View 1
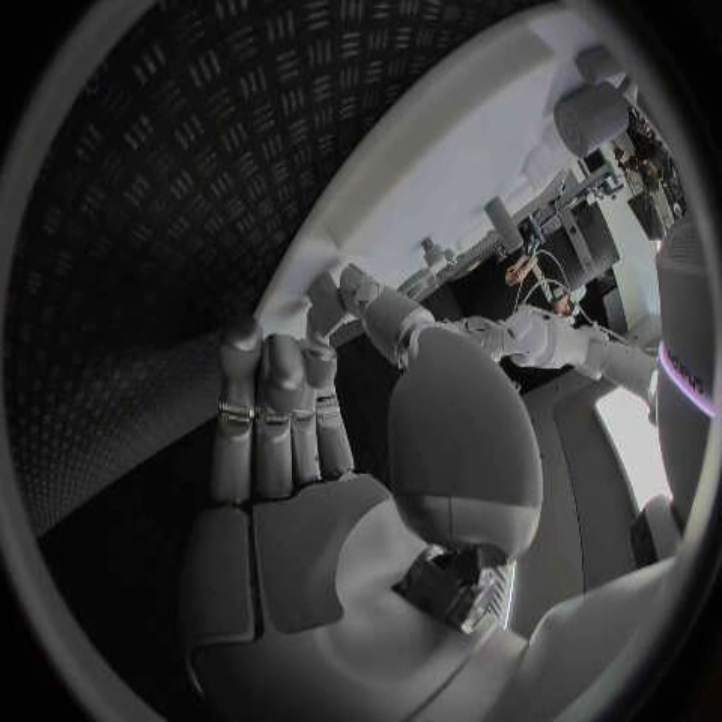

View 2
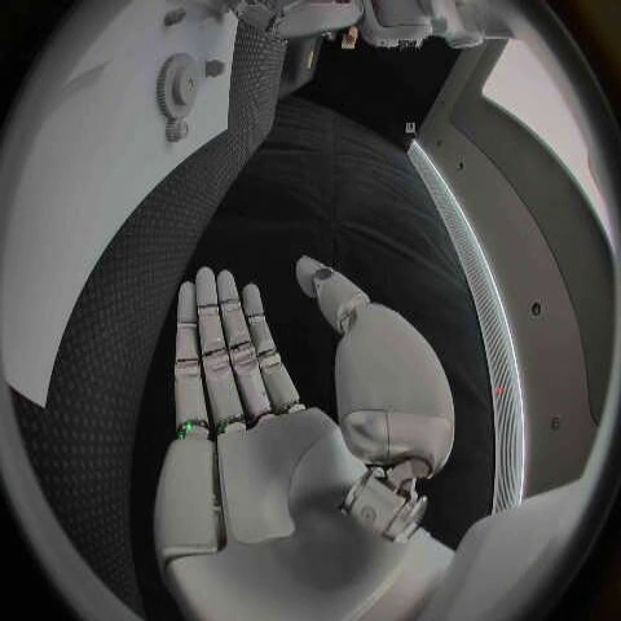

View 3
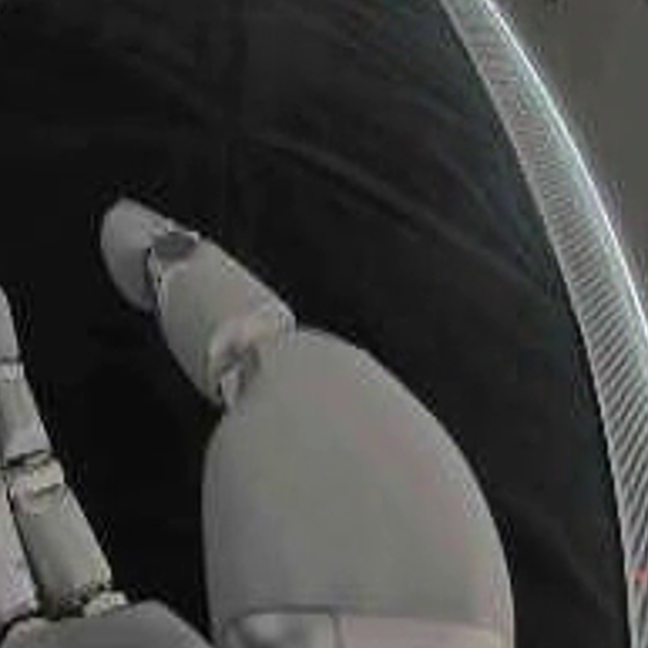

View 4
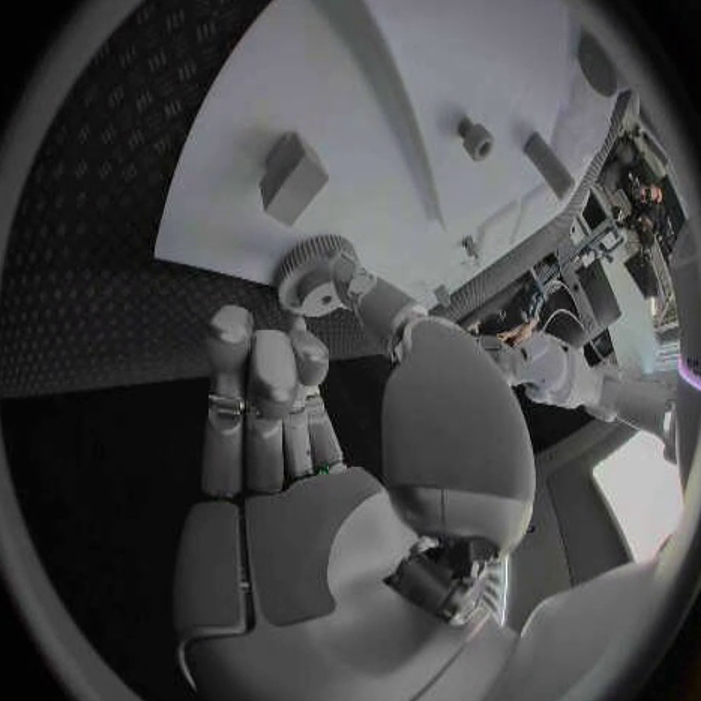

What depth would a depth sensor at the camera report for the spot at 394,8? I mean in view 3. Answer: about 210.6 centimetres
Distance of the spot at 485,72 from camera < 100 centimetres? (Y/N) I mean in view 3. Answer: N
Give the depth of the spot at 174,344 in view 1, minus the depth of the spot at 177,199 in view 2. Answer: -11.0 centimetres
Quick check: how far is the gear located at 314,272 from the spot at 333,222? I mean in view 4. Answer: about 2.7 centimetres
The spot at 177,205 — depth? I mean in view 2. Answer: about 19.1 centimetres
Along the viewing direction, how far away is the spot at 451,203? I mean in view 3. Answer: about 151.1 centimetres
